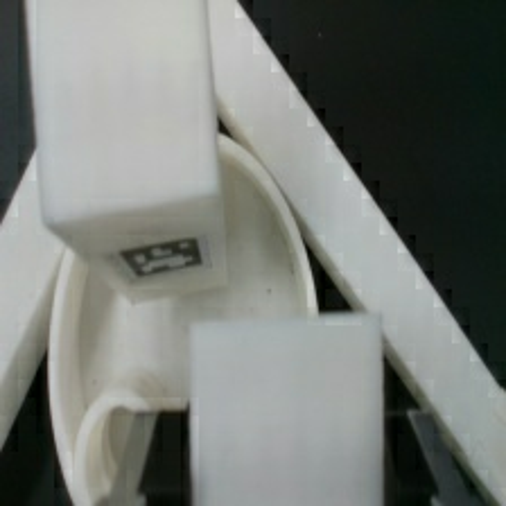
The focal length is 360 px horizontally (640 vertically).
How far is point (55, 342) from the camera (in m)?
0.130
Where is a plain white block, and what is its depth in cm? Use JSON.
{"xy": [283, 412], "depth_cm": 7.4}
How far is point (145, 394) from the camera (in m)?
0.143
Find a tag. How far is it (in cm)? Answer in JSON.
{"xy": [163, 256], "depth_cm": 9.9}
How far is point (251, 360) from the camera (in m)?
0.074
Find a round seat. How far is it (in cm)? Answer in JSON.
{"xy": [254, 283], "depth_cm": 15.5}
